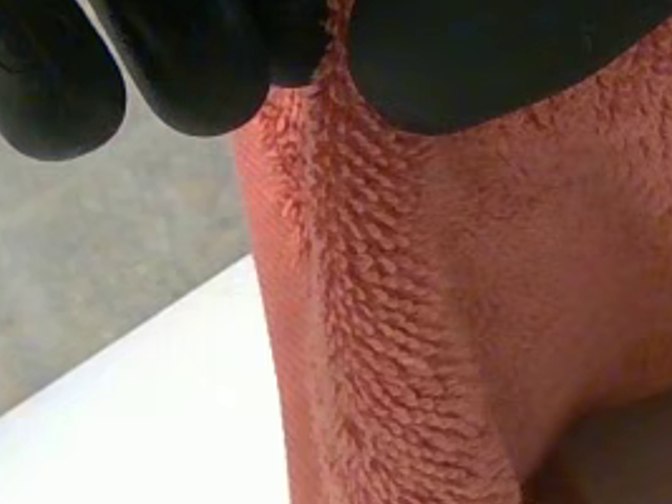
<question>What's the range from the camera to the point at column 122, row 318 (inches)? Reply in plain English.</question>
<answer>Along the camera's viewing axis, the point at column 122, row 318 is 29.5 in out.</answer>
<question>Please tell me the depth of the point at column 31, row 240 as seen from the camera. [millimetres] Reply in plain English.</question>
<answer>The distance between the lens and the point at column 31, row 240 is 721 mm.</answer>
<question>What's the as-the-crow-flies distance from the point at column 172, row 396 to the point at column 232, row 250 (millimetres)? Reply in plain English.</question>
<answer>The distance of the point at column 172, row 396 from the point at column 232, row 250 is about 164 mm.</answer>
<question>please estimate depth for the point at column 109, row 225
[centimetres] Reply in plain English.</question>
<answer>The point at column 109, row 225 has a depth from the camera of 72.7 cm.</answer>
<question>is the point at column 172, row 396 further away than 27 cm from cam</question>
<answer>Yes.</answer>
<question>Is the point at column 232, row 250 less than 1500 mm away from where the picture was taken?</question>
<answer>Yes.</answer>
